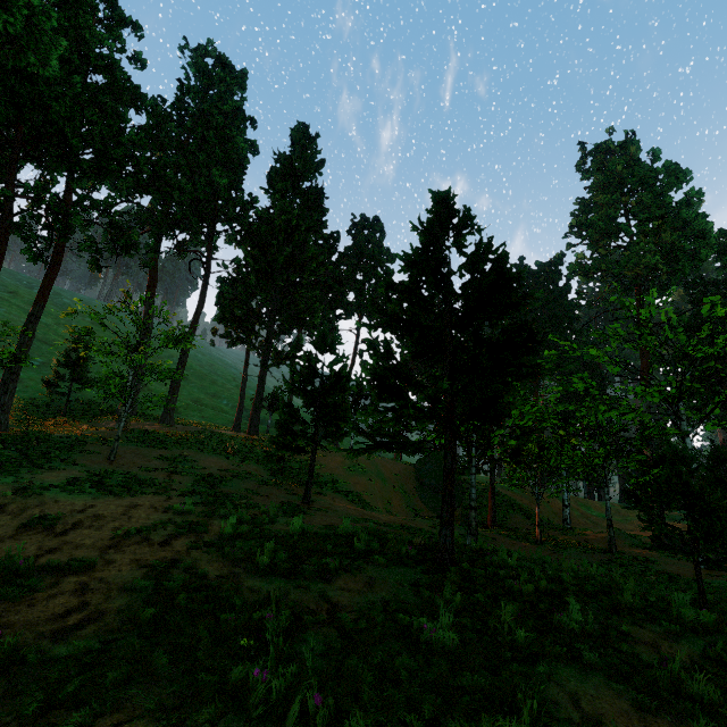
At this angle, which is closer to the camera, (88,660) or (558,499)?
(88,660)

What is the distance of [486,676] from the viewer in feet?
14.0

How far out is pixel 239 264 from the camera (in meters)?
35.3

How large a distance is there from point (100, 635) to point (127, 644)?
1.55ft

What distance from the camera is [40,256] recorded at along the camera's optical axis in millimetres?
17531

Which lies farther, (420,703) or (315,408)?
(315,408)

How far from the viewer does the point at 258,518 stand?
10906mm

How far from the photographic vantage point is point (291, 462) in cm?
2505

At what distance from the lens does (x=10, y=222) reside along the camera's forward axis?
51.9ft

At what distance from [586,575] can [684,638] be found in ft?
10.5

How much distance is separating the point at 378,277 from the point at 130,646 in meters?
42.8

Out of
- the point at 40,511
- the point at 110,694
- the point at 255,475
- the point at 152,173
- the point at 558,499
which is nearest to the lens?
the point at 110,694

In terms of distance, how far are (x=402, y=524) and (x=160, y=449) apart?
14.2m

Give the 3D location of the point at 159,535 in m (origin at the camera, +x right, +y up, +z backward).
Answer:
(-4.66, -3.93, -8.30)

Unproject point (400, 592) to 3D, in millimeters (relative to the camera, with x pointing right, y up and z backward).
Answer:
(622, -3859, -6129)

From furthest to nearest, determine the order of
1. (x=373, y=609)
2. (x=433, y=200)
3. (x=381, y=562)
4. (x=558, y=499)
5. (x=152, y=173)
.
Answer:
(x=558, y=499) → (x=152, y=173) → (x=433, y=200) → (x=381, y=562) → (x=373, y=609)

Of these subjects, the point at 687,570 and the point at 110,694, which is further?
the point at 687,570

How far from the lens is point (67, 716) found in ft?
9.30

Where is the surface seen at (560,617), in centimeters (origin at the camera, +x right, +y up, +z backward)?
(315, -406, -581)

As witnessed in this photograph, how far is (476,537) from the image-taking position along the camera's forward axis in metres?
13.2

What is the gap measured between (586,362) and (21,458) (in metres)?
62.9

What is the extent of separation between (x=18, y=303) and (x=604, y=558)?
70.5 meters

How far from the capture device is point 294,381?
1944 cm
